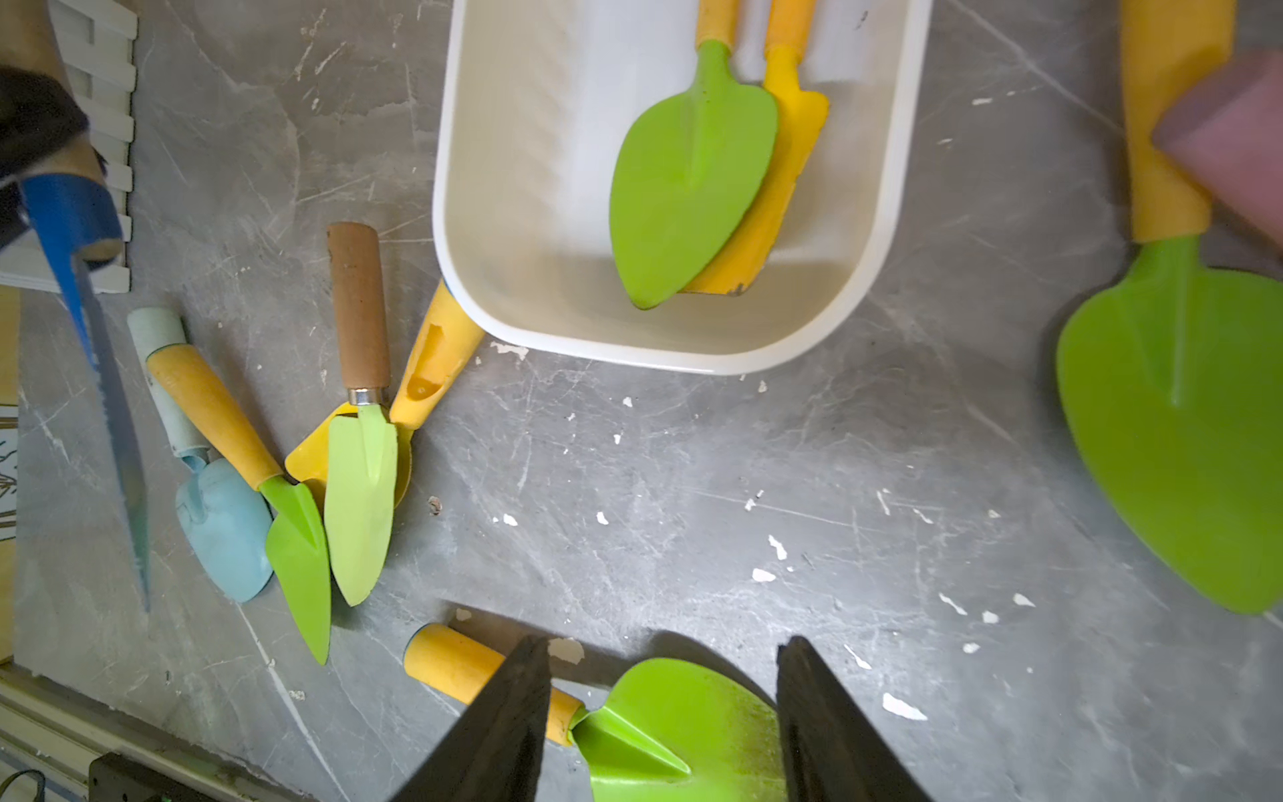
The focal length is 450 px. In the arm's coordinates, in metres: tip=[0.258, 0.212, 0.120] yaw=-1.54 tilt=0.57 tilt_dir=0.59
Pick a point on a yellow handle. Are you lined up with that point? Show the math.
Yellow handle: at (180, 369)
Going straight down, the gripper lands at: (733, 527)
Error right in the image ≈ -0.338 m
Error up in the image ≈ 0.071 m
Image right, in the arm's axes = (cos(yaw), sin(yaw)) = (cos(-1.54), sin(-1.54)) = (0.031, -1.000)
Image up, in the arm's axes = (-sin(yaw), cos(yaw)) = (1.000, 0.031)
Move = error right * image right + error up * image up = -0.338 * (0.031, -1.000) + 0.071 * (1.000, 0.031) = (0.061, 0.340) m
Target = tip + move = (0.258, 0.212) + (0.061, 0.340) = (0.319, 0.552) m
Length of the move = sqrt(0.061^2 + 0.340^2) = 0.345 m
Lined up (within 0.02 m)? 0.345 >= 0.02, so no
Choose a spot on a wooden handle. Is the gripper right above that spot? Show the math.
Wooden handle: at (354, 240)
Going straight down, the gripper lands at: (733, 527)
Error right in the image ≈ -0.189 m
Error up in the image ≈ 0.130 m
Image right, in the arm's axes = (cos(yaw), sin(yaw)) = (cos(-1.54), sin(-1.54)) = (0.031, -1.000)
Image up, in the arm's axes = (-sin(yaw), cos(yaw)) = (1.000, 0.031)
Move = error right * image right + error up * image up = -0.189 * (0.031, -1.000) + 0.130 * (1.000, 0.031) = (0.124, 0.193) m
Target = tip + move = (0.258, 0.212) + (0.124, 0.193) = (0.382, 0.405) m
Length of the move = sqrt(0.124^2 + 0.193^2) = 0.229 m
Lined up (within 0.02 m)? 0.229 >= 0.02, so no
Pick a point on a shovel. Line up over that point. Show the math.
Shovel: at (224, 516)
Going straight down, the gripper lands at: (733, 527)
Error right in the image ≈ -0.327 m
Error up in the image ≈ -0.017 m (as if seen from straight overhead; perspective puts the point's pixel above the landing spot)
Image right, in the arm's axes = (cos(yaw), sin(yaw)) = (cos(-1.54), sin(-1.54)) = (0.031, -1.000)
Image up, in the arm's axes = (-sin(yaw), cos(yaw)) = (1.000, 0.031)
Move = error right * image right + error up * image up = -0.327 * (0.031, -1.000) + (-0.017) * (1.000, 0.031) = (-0.027, 0.326) m
Target = tip + move = (0.258, 0.212) + (-0.027, 0.326) = (0.231, 0.538) m
Length of the move = sqrt((-0.027)^2 + 0.326^2) = 0.327 m
Lined up before moving (within 0.02 m)? 0.327 >= 0.02, so no
